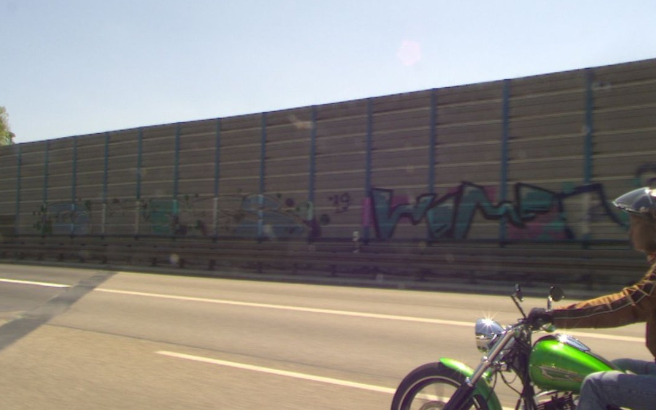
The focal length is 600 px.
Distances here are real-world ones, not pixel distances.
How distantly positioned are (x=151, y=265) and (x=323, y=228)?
613cm

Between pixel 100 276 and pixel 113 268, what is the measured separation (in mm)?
3021

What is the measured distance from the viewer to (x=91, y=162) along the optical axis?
2478 centimetres

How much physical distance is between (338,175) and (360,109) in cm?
196

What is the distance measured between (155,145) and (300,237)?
7597 millimetres

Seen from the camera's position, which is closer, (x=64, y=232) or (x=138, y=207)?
(x=138, y=207)

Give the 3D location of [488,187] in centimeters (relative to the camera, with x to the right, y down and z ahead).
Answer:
(410, -43, 1513)

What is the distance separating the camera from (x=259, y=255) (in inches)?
696

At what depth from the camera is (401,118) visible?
1672 cm

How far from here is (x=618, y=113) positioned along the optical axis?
13.4 metres

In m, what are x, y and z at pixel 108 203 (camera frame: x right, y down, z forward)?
(-8.53, -0.05, 24.06)

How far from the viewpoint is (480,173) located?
1528 cm

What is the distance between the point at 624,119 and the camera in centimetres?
1336

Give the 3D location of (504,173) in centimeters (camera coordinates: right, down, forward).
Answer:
(444, -77, 1493)

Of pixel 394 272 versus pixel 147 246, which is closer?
pixel 394 272

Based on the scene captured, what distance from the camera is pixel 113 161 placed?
24.0m

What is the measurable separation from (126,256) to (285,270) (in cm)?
793

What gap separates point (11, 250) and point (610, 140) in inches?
995

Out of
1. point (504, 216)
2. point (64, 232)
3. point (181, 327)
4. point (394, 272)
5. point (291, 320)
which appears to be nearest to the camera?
point (181, 327)

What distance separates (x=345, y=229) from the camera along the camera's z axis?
17608 mm

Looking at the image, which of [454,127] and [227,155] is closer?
[454,127]

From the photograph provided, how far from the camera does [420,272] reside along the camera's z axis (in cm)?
1604

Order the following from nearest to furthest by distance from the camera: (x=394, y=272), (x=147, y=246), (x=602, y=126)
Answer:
1. (x=602, y=126)
2. (x=394, y=272)
3. (x=147, y=246)
